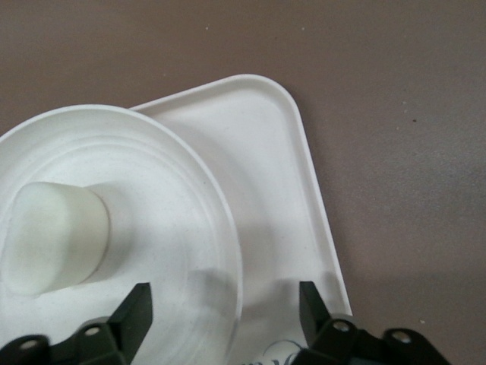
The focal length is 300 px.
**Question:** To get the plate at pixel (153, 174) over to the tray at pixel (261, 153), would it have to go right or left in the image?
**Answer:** right

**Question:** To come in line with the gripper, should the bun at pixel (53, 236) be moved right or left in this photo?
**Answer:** right

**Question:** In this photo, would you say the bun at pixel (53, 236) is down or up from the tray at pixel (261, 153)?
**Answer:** down

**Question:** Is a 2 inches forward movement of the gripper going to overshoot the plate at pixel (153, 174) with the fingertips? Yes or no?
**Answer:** yes

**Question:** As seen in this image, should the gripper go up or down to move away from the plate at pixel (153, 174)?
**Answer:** down

